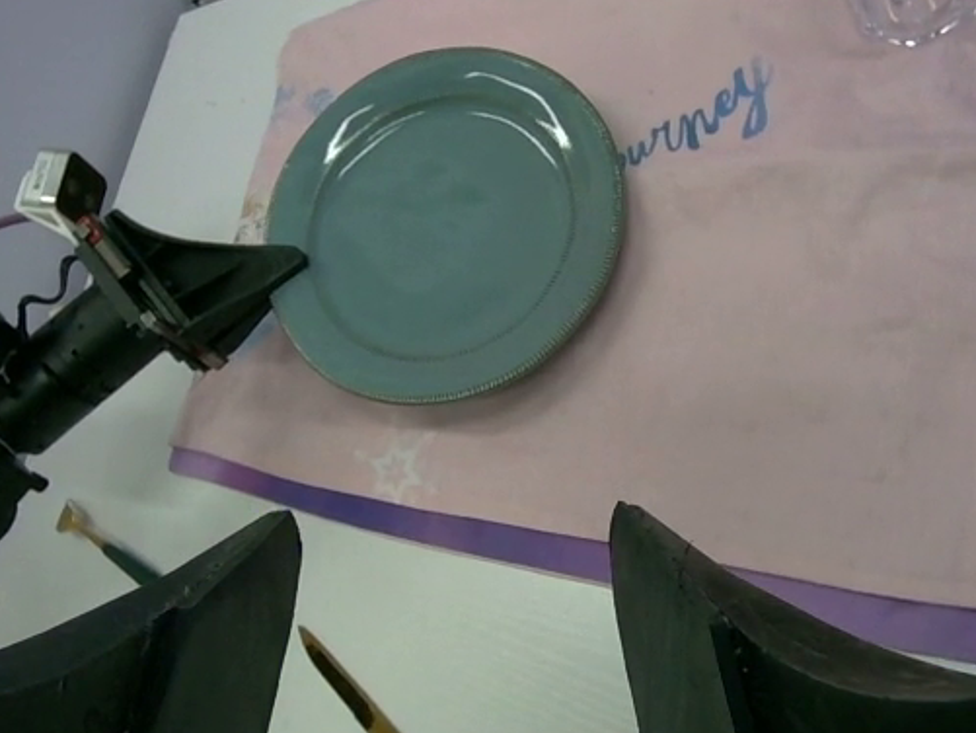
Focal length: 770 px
distance, fingertips to the plate located at (x=450, y=221): 14.3 in.
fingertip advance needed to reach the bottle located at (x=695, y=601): Not found.
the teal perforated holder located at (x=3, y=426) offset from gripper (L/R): Teal perforated holder not visible.
